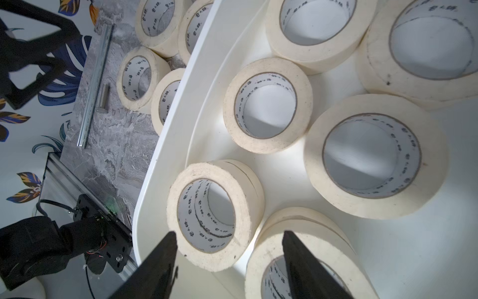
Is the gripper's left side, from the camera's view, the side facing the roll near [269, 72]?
no
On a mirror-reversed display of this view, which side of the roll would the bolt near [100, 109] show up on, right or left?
right
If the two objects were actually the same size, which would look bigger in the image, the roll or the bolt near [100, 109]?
the roll
